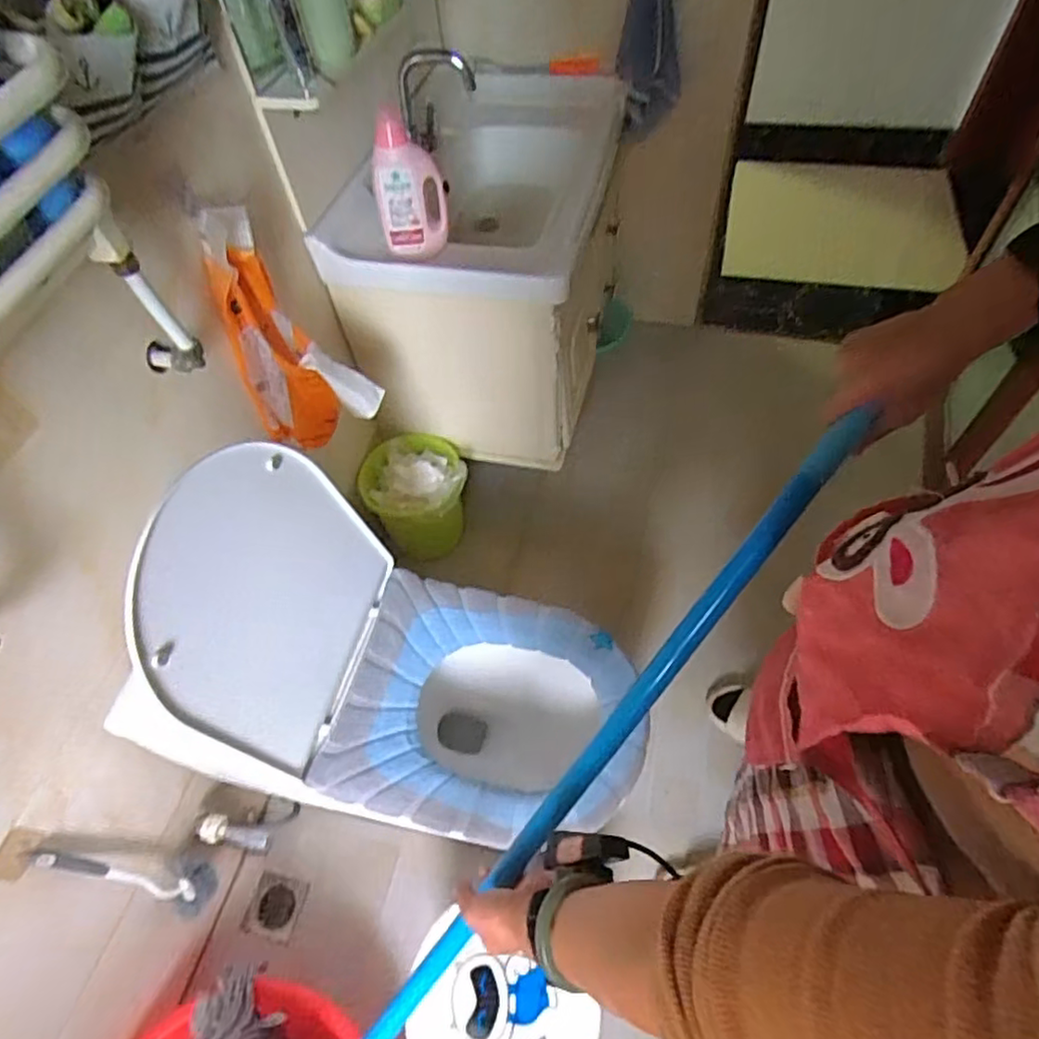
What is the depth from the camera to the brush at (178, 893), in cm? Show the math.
Edges: (30, 865), (217, 880)
True span across the line of sight ≈ 27.4 cm
Apparent span = √((217 − 30)² + (880 − 865)²) = 188 px
Focal length ≈ 620 px
Depth = focal length × true span ÷ apparent span = 620 × 27.4 ÷ 188 = 90.4 cm
